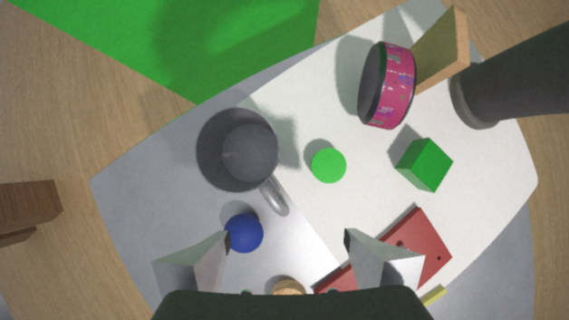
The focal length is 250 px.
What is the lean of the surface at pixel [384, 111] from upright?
Approximately 38 degrees.
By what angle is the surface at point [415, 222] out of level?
Approximately 1 degree.
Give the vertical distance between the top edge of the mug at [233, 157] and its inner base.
Approximately 65 millimeters.
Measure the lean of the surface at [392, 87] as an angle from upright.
Approximately 69 degrees.
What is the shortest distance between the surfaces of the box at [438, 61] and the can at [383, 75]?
Approximately 24 millimeters.
